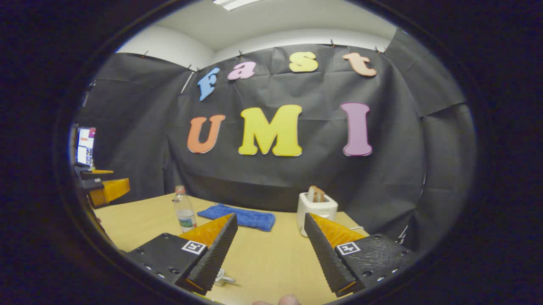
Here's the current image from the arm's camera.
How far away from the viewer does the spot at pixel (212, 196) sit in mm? The depth of the spot at pixel (212, 196) is 741 mm.
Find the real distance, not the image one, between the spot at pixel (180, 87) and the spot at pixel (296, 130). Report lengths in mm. A straight line from the spot at pixel (180, 87) to the spot at pixel (296, 130) would be 1213 mm long.
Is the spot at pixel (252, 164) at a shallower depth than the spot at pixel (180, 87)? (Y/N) Y
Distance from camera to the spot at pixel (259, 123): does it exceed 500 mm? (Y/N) Y
